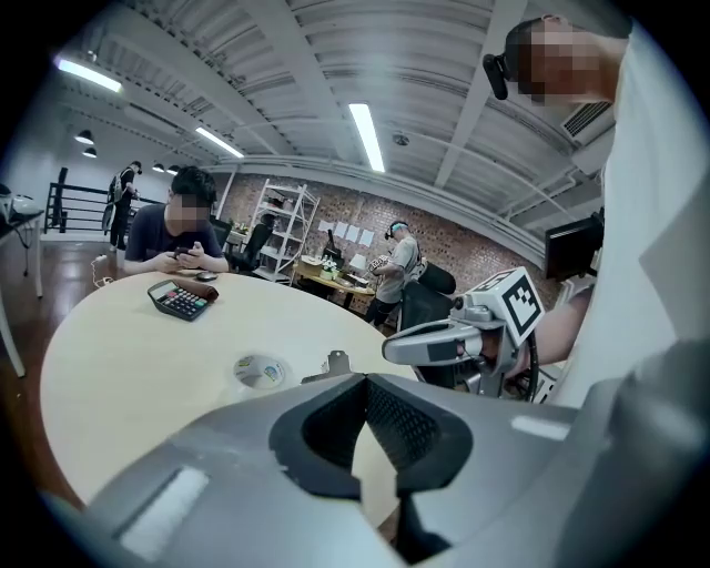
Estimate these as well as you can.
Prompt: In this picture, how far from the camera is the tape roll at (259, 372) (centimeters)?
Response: I'd say 25.6 centimeters.

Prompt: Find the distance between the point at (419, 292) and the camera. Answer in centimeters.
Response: 102.1 centimeters or so.

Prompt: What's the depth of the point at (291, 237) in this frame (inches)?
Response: The point at (291, 237) sits about 114.7 inches away.

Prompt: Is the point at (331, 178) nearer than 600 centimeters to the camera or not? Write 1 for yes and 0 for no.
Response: 1

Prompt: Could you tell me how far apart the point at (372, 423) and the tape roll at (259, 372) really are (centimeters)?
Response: I get 25.4 centimeters.

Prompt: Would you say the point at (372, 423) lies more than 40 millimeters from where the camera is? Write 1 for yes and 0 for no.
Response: 1

